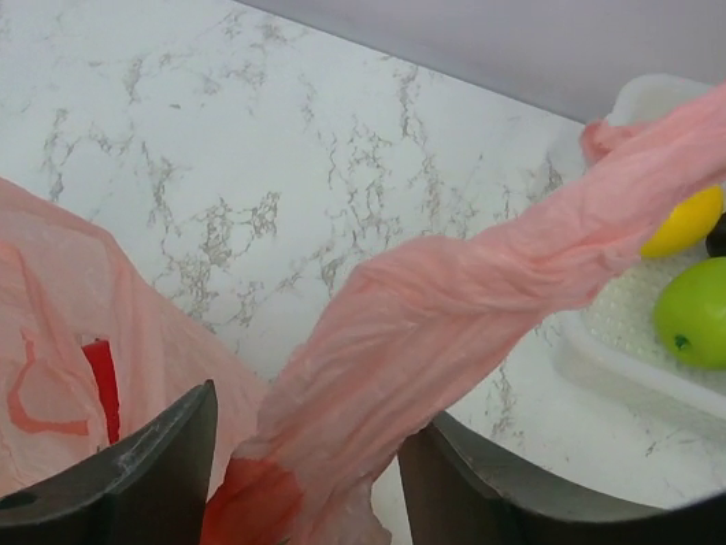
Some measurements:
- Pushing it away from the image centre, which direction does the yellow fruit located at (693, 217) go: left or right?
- right
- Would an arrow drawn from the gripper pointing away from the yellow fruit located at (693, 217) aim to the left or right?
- left
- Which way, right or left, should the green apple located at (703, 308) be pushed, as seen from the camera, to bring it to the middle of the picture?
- left
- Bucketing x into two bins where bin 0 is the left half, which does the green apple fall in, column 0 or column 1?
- column 1
